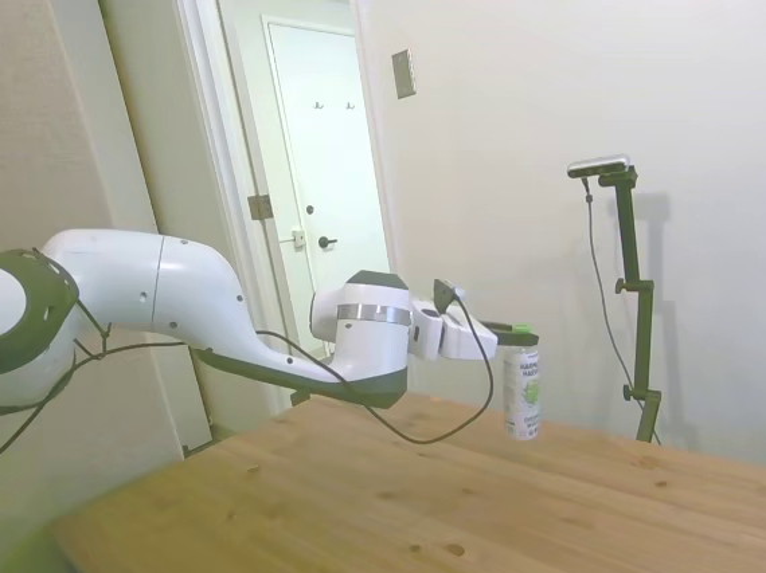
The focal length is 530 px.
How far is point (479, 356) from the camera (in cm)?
74.4
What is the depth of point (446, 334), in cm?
73.9
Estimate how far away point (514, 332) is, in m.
0.828
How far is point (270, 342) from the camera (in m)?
0.564
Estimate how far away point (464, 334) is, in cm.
73.4
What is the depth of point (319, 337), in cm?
75.7
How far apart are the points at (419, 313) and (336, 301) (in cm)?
12.5
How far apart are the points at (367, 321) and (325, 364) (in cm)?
8.2
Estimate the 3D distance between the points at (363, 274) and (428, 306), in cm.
13.4
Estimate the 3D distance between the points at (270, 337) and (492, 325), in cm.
40.1
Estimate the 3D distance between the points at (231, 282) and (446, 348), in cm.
31.9
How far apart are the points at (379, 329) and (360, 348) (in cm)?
3.3
